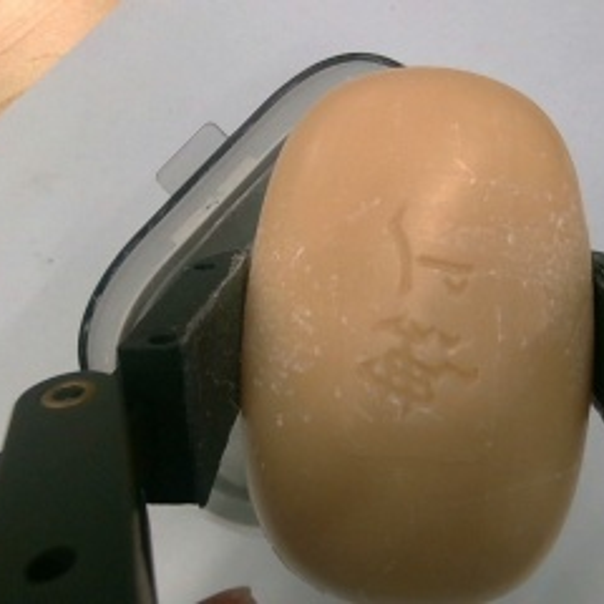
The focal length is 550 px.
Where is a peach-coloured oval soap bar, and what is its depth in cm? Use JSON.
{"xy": [419, 308], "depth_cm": 7.9}
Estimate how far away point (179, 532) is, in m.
0.177
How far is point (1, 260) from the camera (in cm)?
19.3
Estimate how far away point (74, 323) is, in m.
0.190
